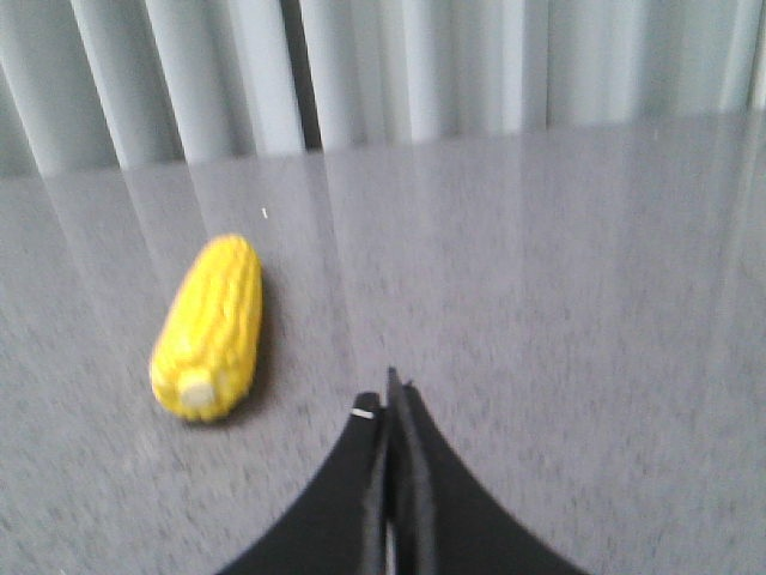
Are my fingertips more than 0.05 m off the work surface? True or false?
True.
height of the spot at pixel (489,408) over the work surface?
It's 0.000 m up.
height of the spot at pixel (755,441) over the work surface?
Its height is 0.000 m.
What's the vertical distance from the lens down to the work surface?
The camera is at 0.195 m.
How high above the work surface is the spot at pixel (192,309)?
Its height is 0.046 m.
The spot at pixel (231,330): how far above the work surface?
It's 0.040 m up.
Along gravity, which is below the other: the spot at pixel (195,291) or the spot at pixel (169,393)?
The spot at pixel (169,393) is lower.
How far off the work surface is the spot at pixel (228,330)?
It's 0.041 m up.
